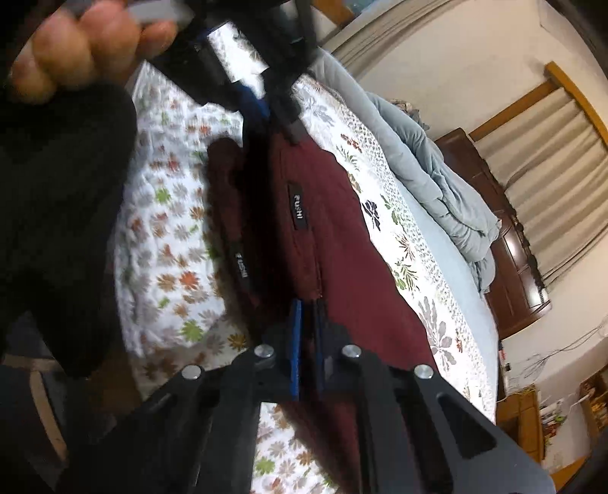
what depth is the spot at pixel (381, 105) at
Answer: Roughly 39.4in from the viewpoint.
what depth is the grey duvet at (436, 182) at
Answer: Roughly 38.9in from the viewpoint.
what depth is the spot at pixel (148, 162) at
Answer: Roughly 5.9in from the viewpoint.
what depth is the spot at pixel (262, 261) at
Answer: Roughly 6.6in from the viewpoint.
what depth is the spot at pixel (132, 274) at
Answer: Roughly 4.6in from the viewpoint.
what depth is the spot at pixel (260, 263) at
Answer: Roughly 6.6in from the viewpoint.
